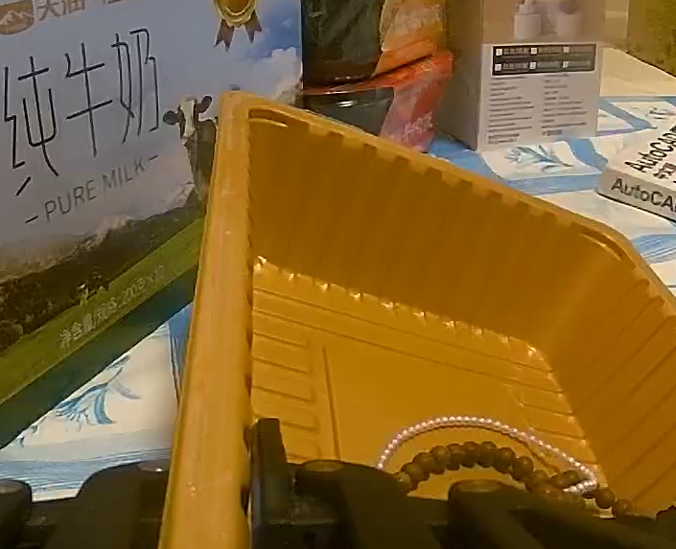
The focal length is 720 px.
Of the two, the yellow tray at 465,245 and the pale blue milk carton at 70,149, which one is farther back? the yellow tray
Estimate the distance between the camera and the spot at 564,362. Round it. 33 cm
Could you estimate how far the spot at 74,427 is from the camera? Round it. 29 cm
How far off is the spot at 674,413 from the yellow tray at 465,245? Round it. 13 cm
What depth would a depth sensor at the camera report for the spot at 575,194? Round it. 51 cm
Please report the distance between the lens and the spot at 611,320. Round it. 32 cm
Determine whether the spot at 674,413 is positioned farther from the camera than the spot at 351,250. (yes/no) no
